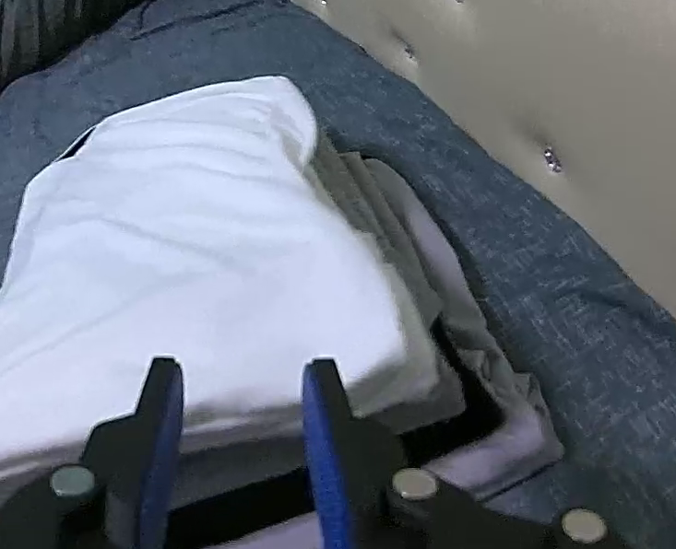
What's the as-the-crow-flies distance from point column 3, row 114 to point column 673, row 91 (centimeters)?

93.5 cm

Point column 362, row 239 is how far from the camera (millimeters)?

223 mm

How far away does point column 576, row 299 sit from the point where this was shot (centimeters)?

33.3 cm

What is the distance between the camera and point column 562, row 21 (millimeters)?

266 mm

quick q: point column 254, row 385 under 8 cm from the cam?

No

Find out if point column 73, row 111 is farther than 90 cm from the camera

No

